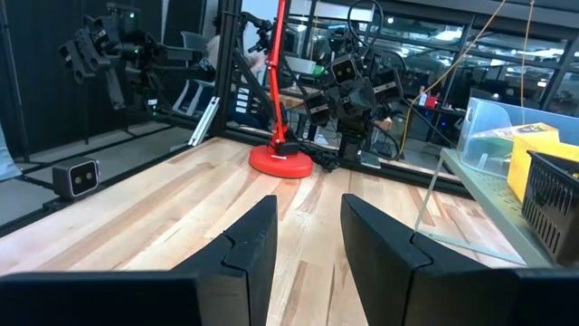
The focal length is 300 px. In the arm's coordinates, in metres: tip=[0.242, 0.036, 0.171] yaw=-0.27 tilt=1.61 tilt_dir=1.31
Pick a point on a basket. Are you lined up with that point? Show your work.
Basket: at (552, 194)
Going straight down, the gripper lands: below the picture
Offset right in the picture ~ 0.168 m
Offset up in the picture ~ 0.080 m
Picture right, in the arm's axes = (cos(yaw), sin(yaw)) = (cos(-0.27), sin(-0.27)) = (0.964, -0.267)
Picture up, in the arm's axes = (-sin(yaw), cos(yaw)) = (0.267, 0.964)
Move = offset right * picture right + offset up * picture up = 0.168 * (0.964, -0.267) + 0.080 * (0.267, 0.964) = (0.183, 0.032) m
New position = tip + move = (0.242, 0.036) + (0.183, 0.032) = (0.425, 0.068) m
Length of the move = sqrt(0.183**2 + 0.032**2) = 0.186 m
Lined up (within 0.02 m)? 0.186 >= 0.02, so no
